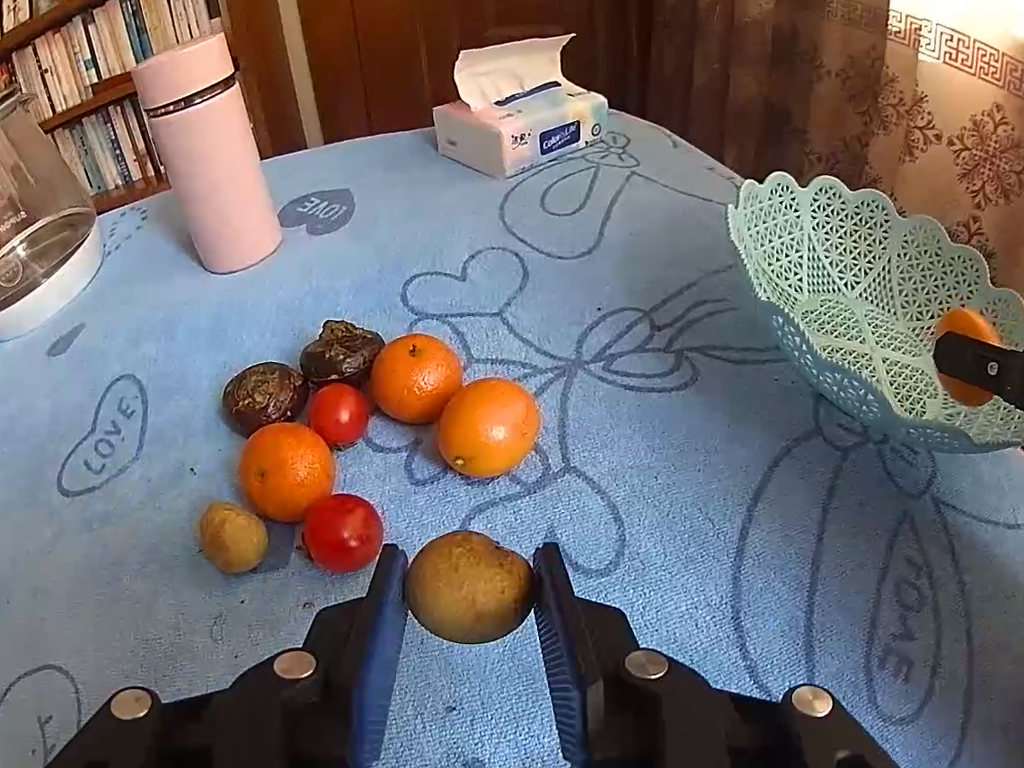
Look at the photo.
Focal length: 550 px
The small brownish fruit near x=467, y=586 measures 2.6 centimeters across.
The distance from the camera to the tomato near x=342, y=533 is 18.7 centimeters.
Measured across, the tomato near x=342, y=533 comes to 2.9 centimeters.
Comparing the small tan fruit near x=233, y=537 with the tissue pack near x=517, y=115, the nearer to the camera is the small tan fruit.
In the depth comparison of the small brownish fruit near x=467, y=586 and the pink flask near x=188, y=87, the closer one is the small brownish fruit.
